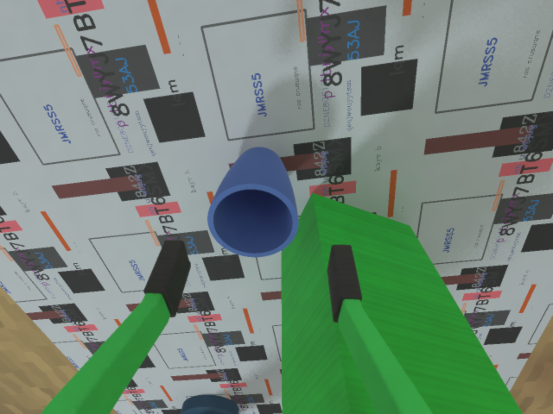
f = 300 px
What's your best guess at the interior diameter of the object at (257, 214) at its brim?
Roughly 4.9 centimeters

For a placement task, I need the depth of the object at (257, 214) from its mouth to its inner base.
Roughly 7.2 centimeters

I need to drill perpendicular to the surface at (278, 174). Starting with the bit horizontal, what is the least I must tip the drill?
Roughly 5°

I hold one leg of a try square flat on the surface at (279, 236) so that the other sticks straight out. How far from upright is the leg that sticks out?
Roughly 88°

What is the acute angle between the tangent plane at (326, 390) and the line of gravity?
Roughly 0°

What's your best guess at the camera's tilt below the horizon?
Roughly 57°

